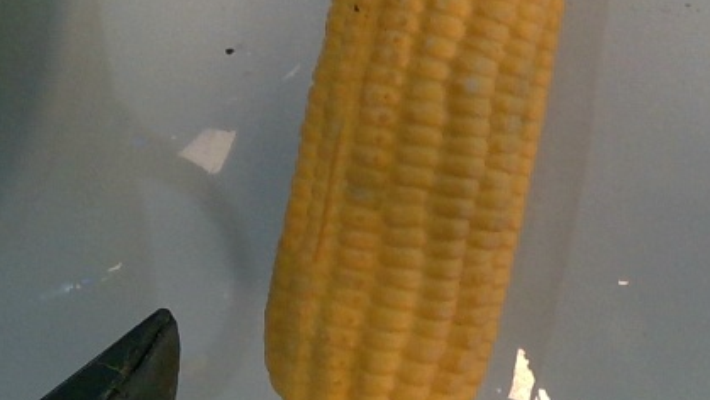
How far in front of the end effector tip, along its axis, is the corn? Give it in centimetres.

4.0

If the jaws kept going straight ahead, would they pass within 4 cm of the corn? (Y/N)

Y

